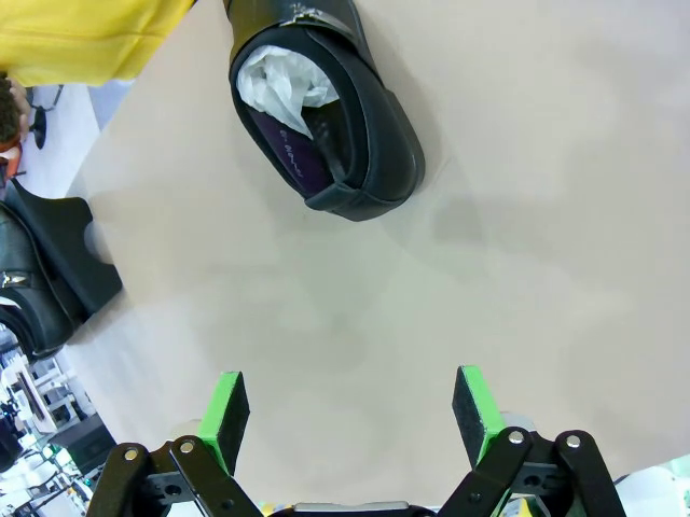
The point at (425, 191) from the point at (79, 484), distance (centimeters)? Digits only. 316.9
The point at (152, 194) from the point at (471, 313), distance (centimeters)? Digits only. 37.2
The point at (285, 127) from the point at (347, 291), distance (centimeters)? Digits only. 15.1
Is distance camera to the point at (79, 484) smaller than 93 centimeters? Nope
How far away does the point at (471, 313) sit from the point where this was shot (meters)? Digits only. 0.288
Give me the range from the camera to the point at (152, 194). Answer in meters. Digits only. 0.421
